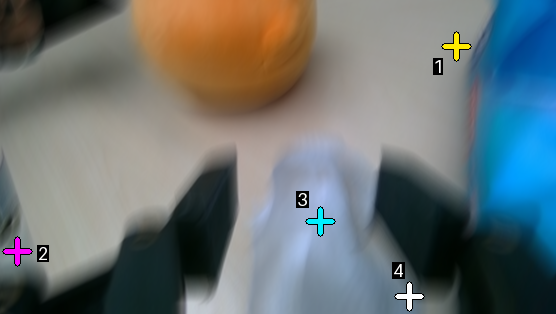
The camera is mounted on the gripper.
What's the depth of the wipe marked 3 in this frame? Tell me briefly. It's roughly 5.0 inches from the lens.
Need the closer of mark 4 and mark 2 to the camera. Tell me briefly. Mark 4, I think.
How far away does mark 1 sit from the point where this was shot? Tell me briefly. I'd say 9.6 inches.
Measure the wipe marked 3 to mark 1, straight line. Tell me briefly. roughly 8.5 inches
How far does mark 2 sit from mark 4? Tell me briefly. Somewhere around 14.3 inches.
